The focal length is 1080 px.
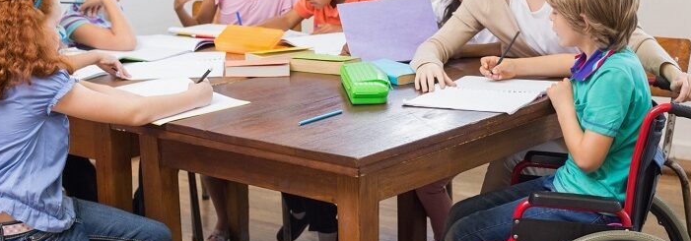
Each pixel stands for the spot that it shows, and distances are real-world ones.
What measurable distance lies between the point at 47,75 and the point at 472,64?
43.1 inches

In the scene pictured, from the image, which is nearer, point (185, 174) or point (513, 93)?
point (513, 93)

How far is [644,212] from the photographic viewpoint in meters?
2.01

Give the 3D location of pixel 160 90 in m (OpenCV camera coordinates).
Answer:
(-0.39, -0.06, 2.28)

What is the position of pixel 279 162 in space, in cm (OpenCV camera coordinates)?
(-12, 7, 189)

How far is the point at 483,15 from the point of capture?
2.60m

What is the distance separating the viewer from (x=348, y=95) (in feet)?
7.28

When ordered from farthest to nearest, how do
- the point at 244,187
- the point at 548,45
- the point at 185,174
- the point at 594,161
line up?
the point at 185,174 → the point at 244,187 → the point at 548,45 → the point at 594,161

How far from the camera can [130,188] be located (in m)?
2.25

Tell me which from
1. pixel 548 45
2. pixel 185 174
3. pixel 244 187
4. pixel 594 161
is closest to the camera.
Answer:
pixel 594 161

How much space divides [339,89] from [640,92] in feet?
2.21

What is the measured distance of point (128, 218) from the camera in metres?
2.13

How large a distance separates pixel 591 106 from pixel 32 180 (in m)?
1.03

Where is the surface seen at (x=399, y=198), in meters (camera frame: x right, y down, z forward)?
(0.14, 0.21, 2.85)

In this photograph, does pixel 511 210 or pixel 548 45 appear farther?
pixel 548 45

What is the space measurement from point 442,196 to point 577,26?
920 millimetres

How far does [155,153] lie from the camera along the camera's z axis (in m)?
2.10

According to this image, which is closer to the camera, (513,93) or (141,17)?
(513,93)

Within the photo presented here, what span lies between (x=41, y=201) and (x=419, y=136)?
28.2 inches

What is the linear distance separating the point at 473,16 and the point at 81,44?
3.66 feet

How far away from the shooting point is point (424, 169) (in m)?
1.90

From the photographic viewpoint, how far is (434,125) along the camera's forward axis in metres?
1.95

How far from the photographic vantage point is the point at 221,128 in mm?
1934
